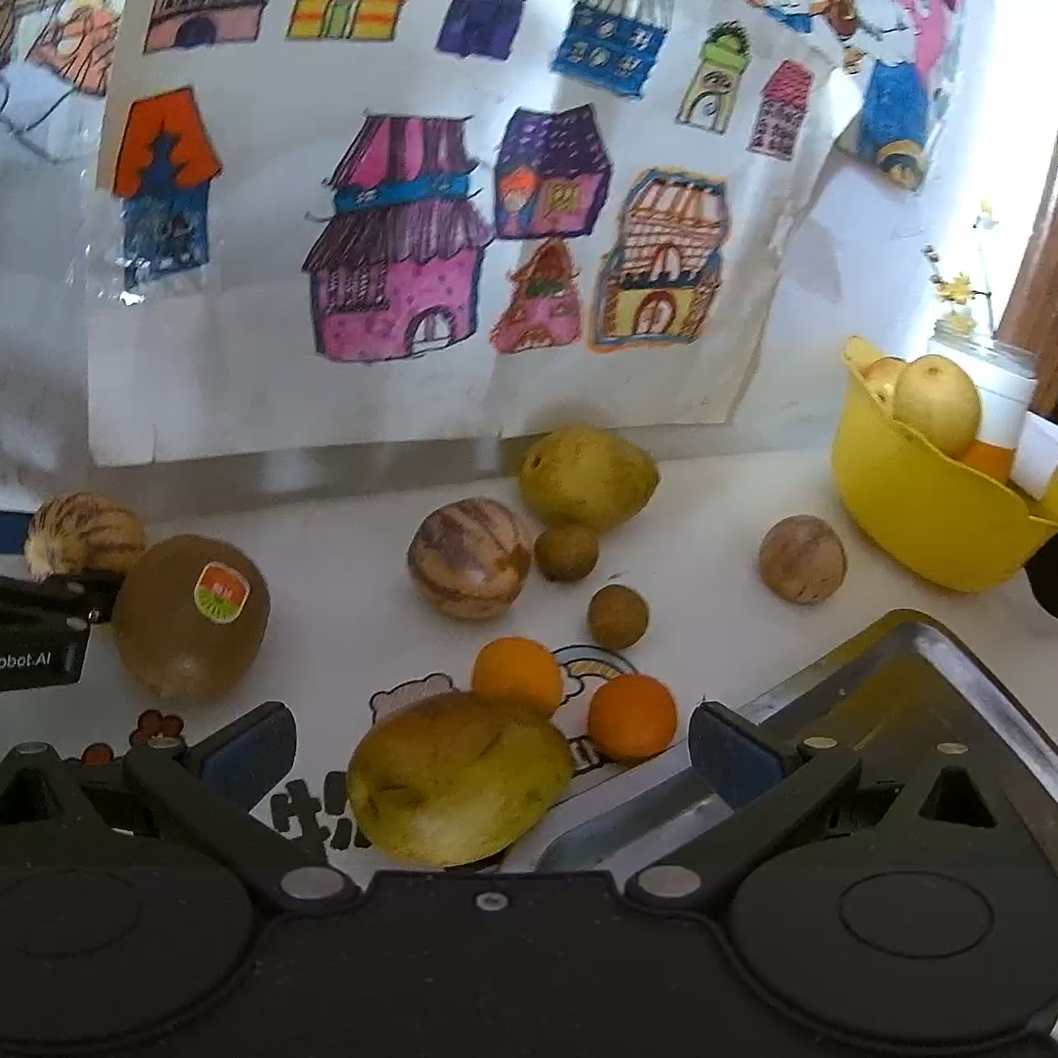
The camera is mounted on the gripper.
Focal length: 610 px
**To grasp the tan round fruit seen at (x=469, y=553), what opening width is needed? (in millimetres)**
48 mm

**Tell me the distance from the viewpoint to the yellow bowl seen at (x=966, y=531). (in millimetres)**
279 mm

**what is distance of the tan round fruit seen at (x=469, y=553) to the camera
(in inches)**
9.1 in

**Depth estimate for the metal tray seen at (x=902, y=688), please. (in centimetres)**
26.3 cm

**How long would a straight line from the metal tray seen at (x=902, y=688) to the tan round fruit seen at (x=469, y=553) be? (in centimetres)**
23.9 cm

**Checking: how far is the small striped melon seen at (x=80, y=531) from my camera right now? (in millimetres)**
194 mm

